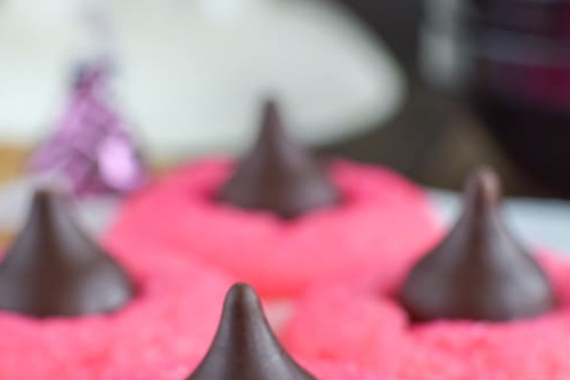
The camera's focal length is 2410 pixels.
In this image, the depth of the foil-wrapped candy located at <91, 140> is roughly 426 mm.
In this image, the depth of the surface at <438, 121> is roughly 522 mm.
In this image, the depth of the surface at <70, 331> is roughly 331 mm.
In this image, the depth of the surface at <285, 290> is roughly 370 mm.
In this image, the depth of the surface at <412, 110> is roughly 531 mm.
As the crow flies, the foil-wrapped candy located at <91, 140> to the surface at <285, 290> is 69 mm.
In the real scene, the surface at <412, 110> and the surface at <438, 121> are separated by 11 mm, point to point.
